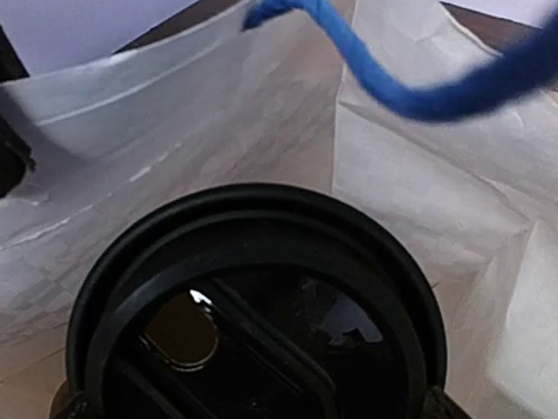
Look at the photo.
1. How much is the distance from the cup at pixel (259, 350) to the point at (234, 385)? Use centimeters.
1.0 cm
2. Find the real distance, not the image one, between the point at (347, 285) and the point at (368, 221). Use centimeters.
1.8 cm
3. Quick one: depth of the point at (378, 367)? Use centimeters.
8.9 cm
